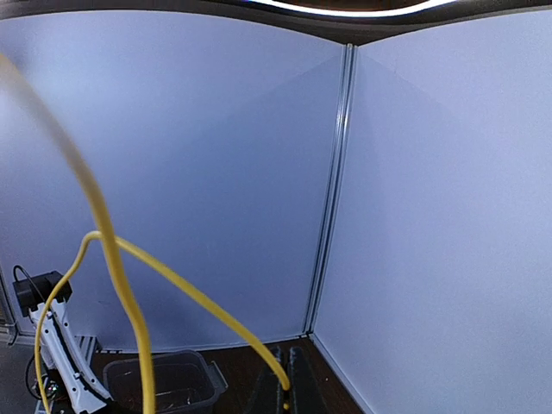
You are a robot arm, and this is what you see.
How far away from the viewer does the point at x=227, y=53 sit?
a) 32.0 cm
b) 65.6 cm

b

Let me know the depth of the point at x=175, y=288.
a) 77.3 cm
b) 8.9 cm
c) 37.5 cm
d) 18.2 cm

a

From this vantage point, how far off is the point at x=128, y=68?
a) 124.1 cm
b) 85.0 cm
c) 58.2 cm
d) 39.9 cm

c

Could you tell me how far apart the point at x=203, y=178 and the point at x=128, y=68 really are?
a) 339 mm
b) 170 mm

a

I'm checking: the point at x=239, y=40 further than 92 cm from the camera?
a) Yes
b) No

b

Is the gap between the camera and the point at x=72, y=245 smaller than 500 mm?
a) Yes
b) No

b

